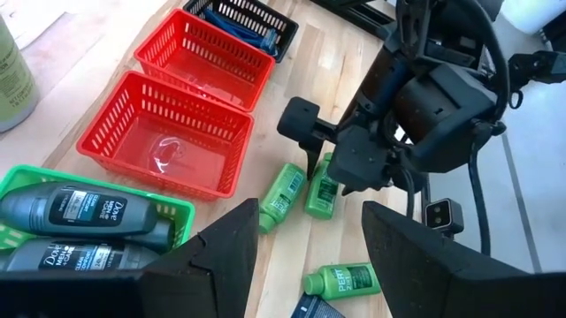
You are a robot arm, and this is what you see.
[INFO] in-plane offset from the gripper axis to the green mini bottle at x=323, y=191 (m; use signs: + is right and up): +0.04, -0.11
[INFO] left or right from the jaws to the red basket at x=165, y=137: left
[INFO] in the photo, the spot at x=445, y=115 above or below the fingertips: above
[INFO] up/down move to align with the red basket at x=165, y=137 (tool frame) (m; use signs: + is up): -0.04
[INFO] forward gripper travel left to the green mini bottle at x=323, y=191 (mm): 247
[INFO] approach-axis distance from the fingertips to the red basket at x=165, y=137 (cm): 25
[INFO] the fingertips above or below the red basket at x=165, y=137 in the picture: below
